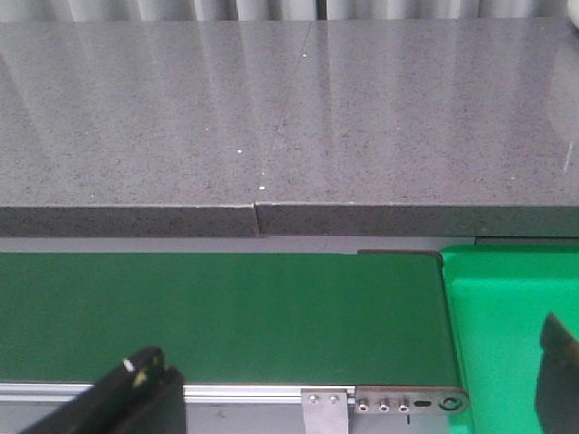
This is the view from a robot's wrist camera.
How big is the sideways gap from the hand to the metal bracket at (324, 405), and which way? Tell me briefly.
Roughly 19 mm left for the metal bracket at (324, 405).
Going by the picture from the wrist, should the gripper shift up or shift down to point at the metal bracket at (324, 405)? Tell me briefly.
Down, in the camera frame.
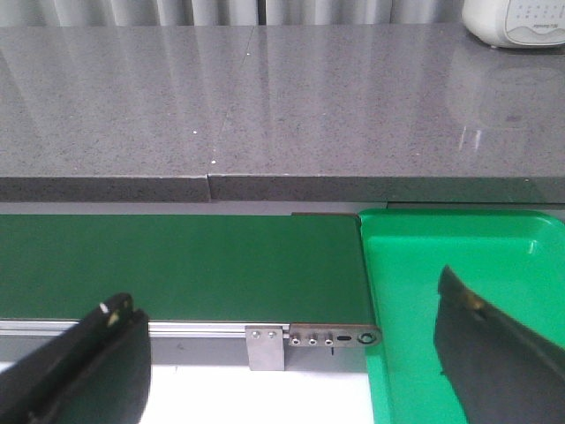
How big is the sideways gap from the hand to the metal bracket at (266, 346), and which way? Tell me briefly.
Roughly 17 mm left for the metal bracket at (266, 346).
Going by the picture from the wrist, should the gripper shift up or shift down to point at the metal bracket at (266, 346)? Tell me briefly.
Down, in the camera frame.
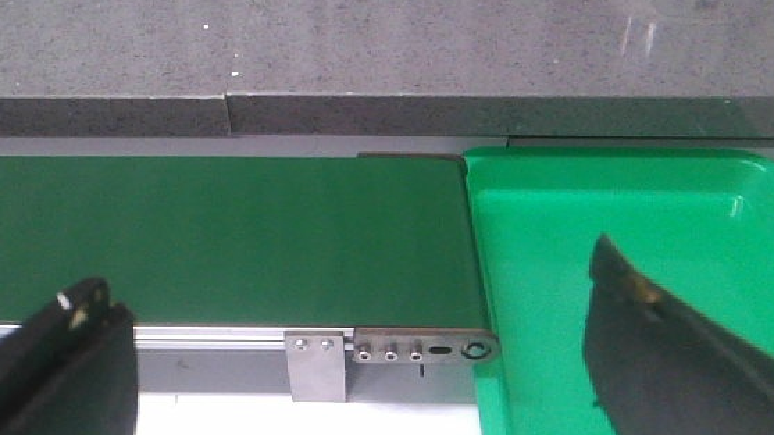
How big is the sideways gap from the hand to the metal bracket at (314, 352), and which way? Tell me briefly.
Roughly 19 mm left for the metal bracket at (314, 352).
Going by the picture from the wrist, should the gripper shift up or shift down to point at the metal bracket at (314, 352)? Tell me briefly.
Down, in the camera frame.
